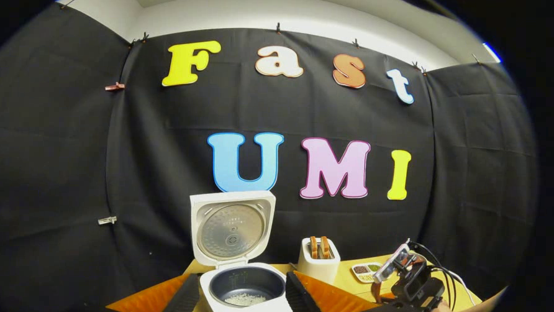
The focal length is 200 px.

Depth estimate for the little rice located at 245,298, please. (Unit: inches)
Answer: 17.7 inches
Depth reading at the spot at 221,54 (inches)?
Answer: 34.1 inches
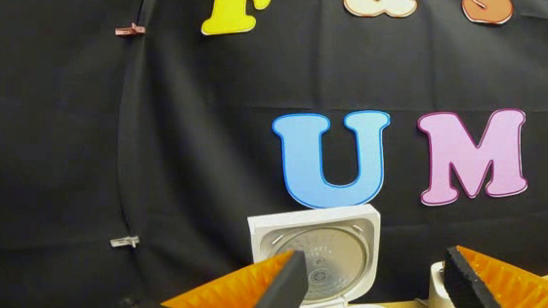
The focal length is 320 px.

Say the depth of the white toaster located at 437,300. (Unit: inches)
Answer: 21.7 inches
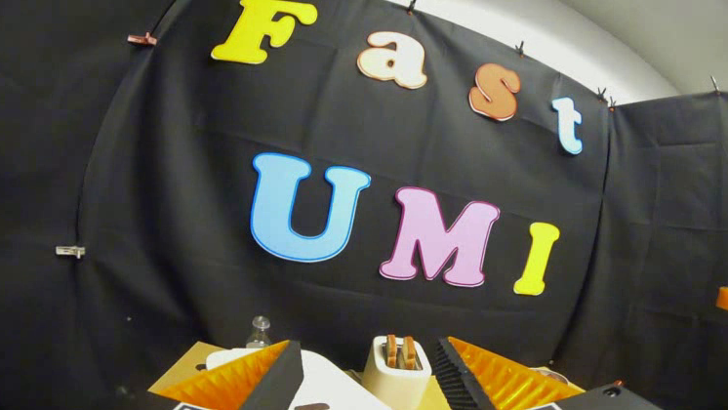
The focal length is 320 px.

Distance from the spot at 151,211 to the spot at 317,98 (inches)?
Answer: 24.3 inches
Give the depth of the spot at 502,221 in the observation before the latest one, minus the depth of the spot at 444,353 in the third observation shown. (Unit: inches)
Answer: 24.4 inches
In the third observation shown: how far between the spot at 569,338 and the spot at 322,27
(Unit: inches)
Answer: 61.6 inches
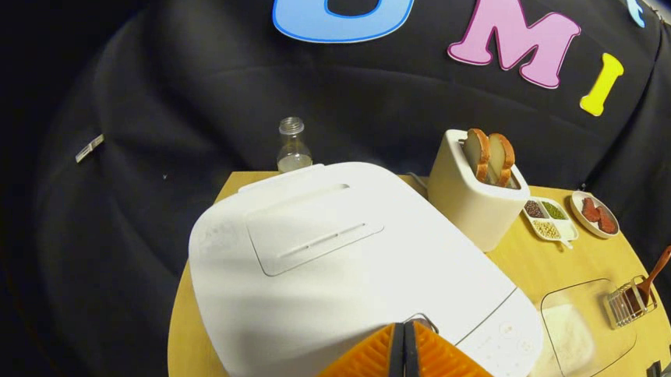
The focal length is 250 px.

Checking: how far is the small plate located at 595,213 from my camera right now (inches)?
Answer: 17.4 inches
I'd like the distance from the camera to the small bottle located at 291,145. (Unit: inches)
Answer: 16.0 inches
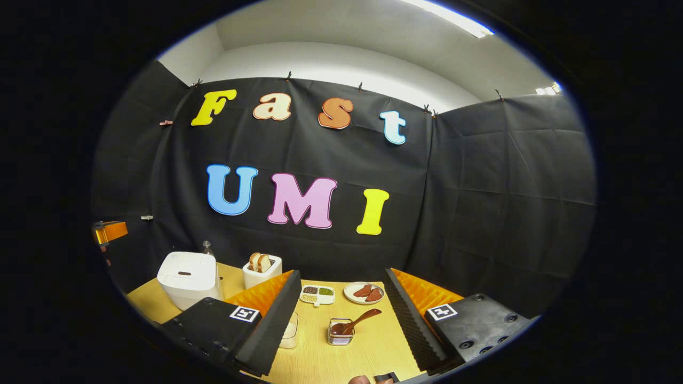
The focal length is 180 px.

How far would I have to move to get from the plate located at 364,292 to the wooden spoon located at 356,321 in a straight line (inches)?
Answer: 13.2 inches
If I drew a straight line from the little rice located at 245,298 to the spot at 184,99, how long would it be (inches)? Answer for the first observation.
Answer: 37.2 inches
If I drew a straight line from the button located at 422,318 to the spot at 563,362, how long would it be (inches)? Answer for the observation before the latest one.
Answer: 13.7 inches
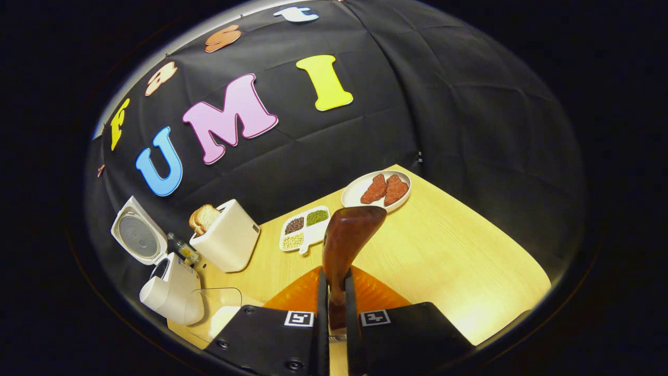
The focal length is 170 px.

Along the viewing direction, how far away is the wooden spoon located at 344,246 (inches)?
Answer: 3.6 inches
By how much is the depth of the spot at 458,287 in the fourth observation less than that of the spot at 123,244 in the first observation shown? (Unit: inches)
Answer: 20.1 inches
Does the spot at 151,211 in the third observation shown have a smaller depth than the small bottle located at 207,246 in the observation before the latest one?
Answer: Nope
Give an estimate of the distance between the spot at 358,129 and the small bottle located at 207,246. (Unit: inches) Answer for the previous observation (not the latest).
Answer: 45.1 inches
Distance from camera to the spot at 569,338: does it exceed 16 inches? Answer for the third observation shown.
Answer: Yep
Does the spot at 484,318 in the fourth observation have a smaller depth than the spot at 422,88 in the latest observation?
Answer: Yep
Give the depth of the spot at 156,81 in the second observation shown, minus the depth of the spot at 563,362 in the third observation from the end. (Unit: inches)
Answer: 31.3 inches
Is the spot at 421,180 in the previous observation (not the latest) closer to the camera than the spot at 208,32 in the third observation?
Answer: Nope
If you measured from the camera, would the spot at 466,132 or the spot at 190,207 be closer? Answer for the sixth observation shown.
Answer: The spot at 466,132
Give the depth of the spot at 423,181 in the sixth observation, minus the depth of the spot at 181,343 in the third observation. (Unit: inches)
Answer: -14.0 inches
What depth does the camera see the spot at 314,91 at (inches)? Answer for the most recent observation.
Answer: 21.5 inches
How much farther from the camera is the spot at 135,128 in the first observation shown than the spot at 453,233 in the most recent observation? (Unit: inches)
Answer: 20.7 inches
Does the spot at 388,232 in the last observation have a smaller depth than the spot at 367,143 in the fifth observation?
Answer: Yep
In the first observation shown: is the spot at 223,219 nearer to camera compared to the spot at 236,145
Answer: Yep
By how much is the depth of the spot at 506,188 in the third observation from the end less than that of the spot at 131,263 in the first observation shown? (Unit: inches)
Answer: 13.2 inches
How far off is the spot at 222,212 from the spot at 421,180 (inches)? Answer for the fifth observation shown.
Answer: 51.7 inches
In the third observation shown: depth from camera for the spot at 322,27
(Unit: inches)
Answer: 34.0 inches
